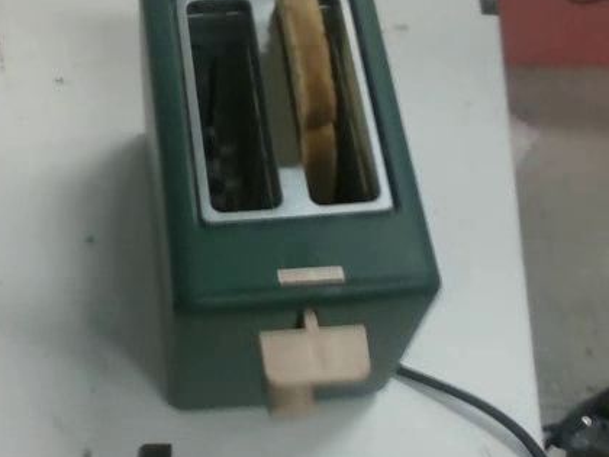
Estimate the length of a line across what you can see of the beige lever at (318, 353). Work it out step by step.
Actual size ≈ 5.4 cm
Endpoints: (265, 375), (366, 334)
Size in pixels = √((366 − 265)² + (375 − 334)²) = 109 px
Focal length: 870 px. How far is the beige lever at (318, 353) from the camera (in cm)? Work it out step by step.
Distance = focal length × actual size ÷ size in pixels = 870 × 5.4 ÷ 109 = 43.1 cm
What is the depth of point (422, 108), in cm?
65.2
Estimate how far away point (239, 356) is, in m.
0.465
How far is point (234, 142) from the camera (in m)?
0.547
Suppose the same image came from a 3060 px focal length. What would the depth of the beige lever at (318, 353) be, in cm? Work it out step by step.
Distance = focal length × actual size ÷ size in pixels = 3060 × 5.4 ÷ 109 = 151.6 cm
